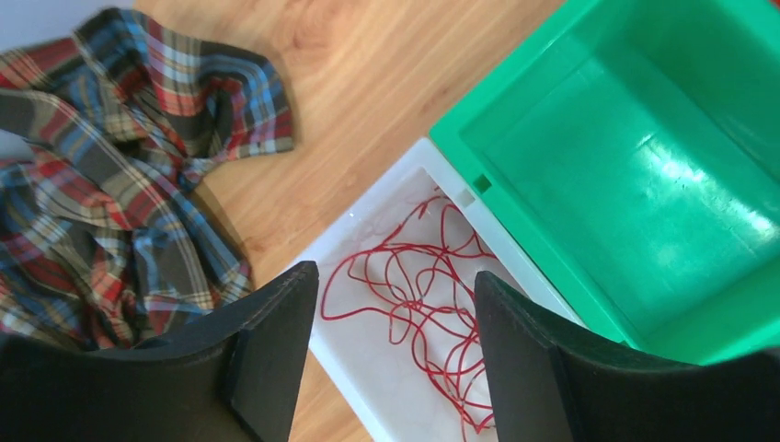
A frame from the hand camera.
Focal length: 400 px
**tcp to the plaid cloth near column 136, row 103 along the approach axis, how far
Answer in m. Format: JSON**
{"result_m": 0.18}

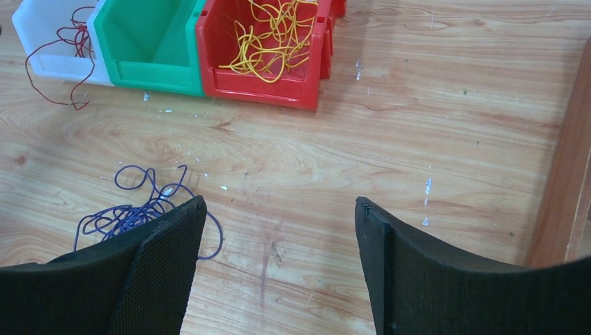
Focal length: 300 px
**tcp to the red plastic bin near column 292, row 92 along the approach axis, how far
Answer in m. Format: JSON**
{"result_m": 0.15}

